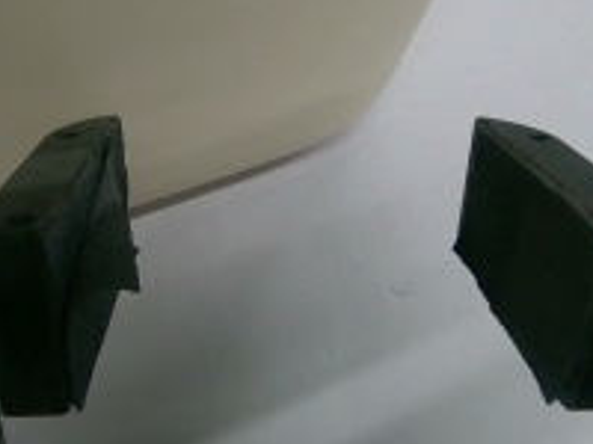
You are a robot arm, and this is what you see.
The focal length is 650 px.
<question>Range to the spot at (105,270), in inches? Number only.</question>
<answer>3.7</answer>
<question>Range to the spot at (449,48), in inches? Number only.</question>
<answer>7.8</answer>
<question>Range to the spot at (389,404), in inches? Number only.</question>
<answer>5.3</answer>
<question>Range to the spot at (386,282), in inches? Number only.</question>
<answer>5.9</answer>
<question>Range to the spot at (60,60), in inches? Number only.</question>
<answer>3.5</answer>
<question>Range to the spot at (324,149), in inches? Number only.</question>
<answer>6.6</answer>
